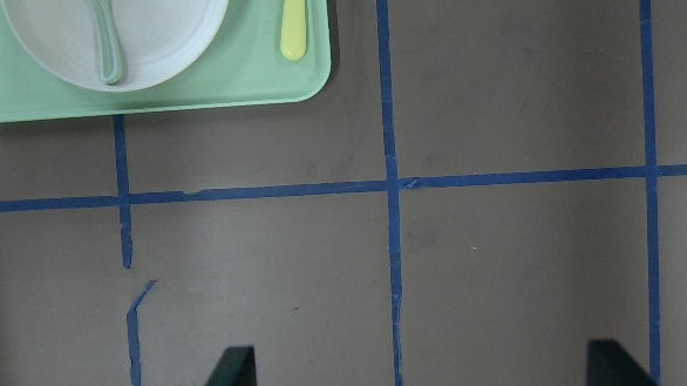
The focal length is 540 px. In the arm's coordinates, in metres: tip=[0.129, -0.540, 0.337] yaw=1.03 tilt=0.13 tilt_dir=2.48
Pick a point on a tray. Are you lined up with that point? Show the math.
Tray: pixel (240, 70)
Where the gripper would land: (389, 231)
Error right in the picture ≈ -0.129 m
Error up in the picture ≈ 0.147 m
Picture right, in the arm's axes = (cos(yaw), sin(yaw)) = (cos(1.03), sin(1.03)) = (0.515, 0.857)
Picture up, in the arm's axes = (-sin(yaw), cos(yaw)) = (-0.857, 0.515)
Move = error right · picture right + error up · picture up = -0.129 · (0.515, 0.857) + 0.147 · (-0.857, 0.515) = (-0.192, -0.035) m
Goal = tip + move = (0.129, -0.540) + (-0.192, -0.035) = (-0.063, -0.575) m
Distance to move = √((-0.192)² + (-0.035)²) = 0.195 m
Lined up (within 0.02 m)? 0.195 ≥ 0.02, so no
